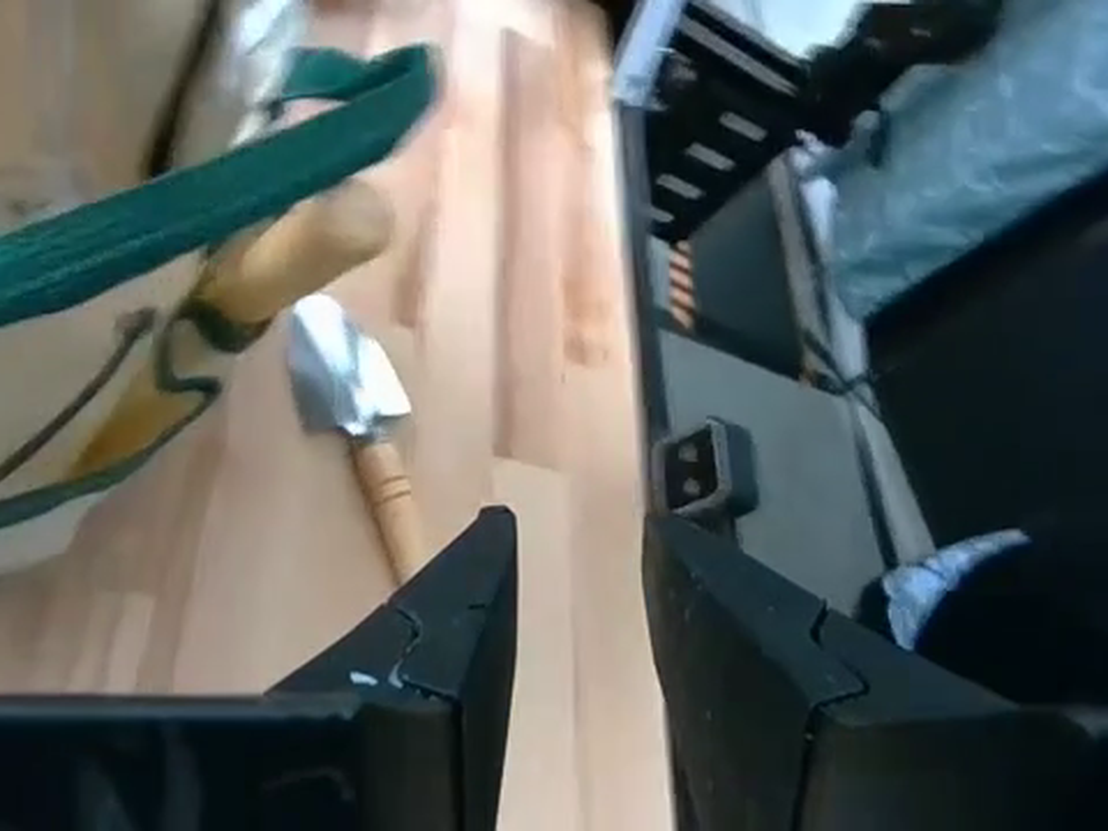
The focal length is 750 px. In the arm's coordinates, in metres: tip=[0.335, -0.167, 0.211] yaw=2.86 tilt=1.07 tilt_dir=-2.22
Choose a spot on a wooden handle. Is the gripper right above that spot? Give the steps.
Wooden handle: pixel (377, 458)
Spot straight below the gripper: (210, 773)
Offset right in the image ≈ 0.040 m
Offset up in the image ≈ 0.130 m
Image right, in the arm's axes = (cos(yaw), sin(yaw)) = (cos(2.86), sin(2.86)) = (-0.961, 0.278)
Image up, in the arm's axes = (-sin(yaw), cos(yaw)) = (-0.278, -0.961)
Move = offset right × image right + offset up × image up = 0.040 × (-0.961, 0.278) + 0.130 × (-0.278, -0.961) = (-0.075, -0.114) m
New position = tip + move = (0.335, -0.167) + (-0.075, -0.114) = (0.260, -0.281) m
Distance to move = √((-0.075)² + (-0.114)²) = 0.136 m
Lined up (within 0.02 m)? 0.136 ≥ 0.02, so no
